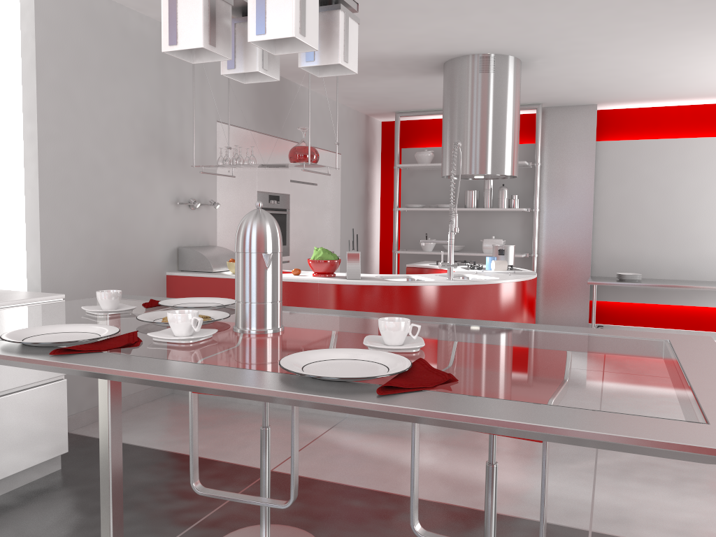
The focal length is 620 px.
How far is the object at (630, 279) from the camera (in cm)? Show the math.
Endpoints: (616, 279), (641, 279)
Physical size: about 26.3 cm
Size in pixels = 641 - 616 = 25 px
Depth = focal length * physical size / size in pixels = 620 * 26.3 / 25 = 652.2 cm
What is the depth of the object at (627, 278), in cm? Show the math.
Endpoints: (616, 278), (642, 278)
Physical size: about 26.7 cm
Size in pixels = 642 - 616 = 26 px
Depth = focal length * physical size / size in pixels = 620 * 26.7 / 26 = 636.7 cm
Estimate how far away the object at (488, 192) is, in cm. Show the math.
Endpoints: (488, 179), (488, 208)
Physical size: about 33.1 cm
Size in pixels = 208 - 179 = 29 px
Depth = focal length * physical size / size in pixels = 620 * 33.1 / 29 = 707.7 cm
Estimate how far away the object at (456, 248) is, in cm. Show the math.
Endpoints: (442, 247), (464, 247)
Physical size: about 26.0 cm
Size in pixels = 464 - 442 = 22 px
Depth = focal length * physical size / size in pixels = 620 * 26.0 / 22 = 732.7 cm
